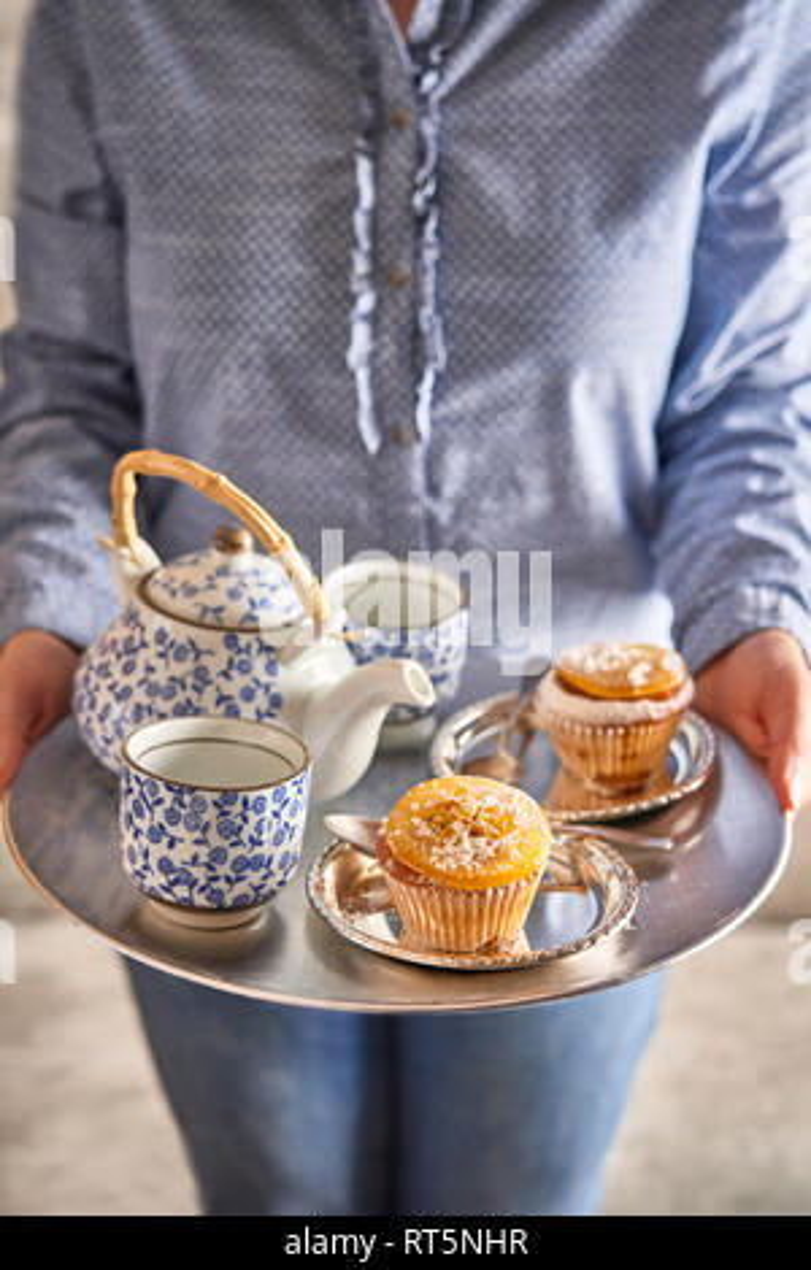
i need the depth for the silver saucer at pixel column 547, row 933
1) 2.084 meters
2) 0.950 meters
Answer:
2) 0.950 meters
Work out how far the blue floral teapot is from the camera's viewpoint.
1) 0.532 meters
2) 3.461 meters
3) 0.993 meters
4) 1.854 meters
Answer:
3) 0.993 meters
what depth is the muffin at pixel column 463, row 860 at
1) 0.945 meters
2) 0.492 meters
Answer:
1) 0.945 meters
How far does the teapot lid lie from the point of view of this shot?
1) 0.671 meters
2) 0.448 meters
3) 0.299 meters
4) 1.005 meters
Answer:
4) 1.005 meters
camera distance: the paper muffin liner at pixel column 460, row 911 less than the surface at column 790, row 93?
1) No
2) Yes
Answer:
2) Yes
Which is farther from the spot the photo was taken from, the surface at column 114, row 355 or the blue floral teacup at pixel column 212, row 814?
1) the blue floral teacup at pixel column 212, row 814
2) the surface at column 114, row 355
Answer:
2) the surface at column 114, row 355
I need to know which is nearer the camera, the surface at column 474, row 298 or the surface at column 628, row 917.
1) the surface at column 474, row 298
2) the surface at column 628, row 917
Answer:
2) the surface at column 628, row 917
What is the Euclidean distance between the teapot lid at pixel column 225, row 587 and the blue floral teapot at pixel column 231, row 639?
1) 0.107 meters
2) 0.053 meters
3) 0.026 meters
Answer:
3) 0.026 meters
